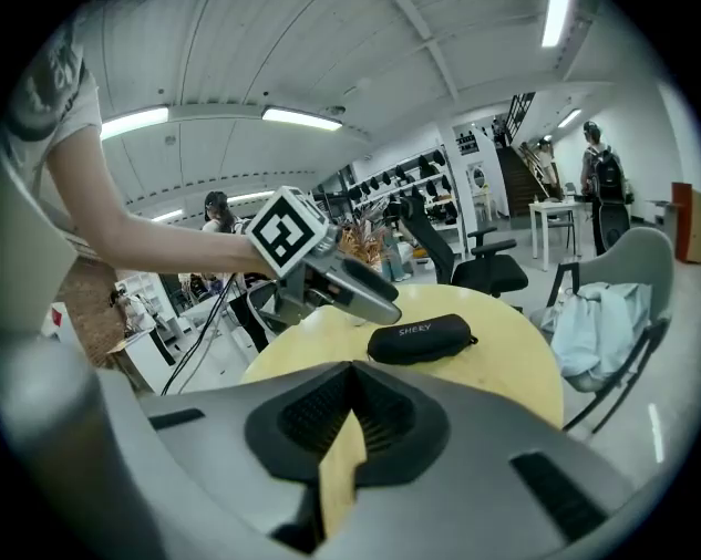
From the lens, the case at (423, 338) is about 0.22 m away.
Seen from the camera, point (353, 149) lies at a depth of 3.28 m.
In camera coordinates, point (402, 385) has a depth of 0.07 m.
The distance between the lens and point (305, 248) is 0.15 m.
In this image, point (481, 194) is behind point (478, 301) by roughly 3.09 m.
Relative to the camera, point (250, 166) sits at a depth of 2.65 m.
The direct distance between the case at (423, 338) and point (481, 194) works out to 5.16 m.
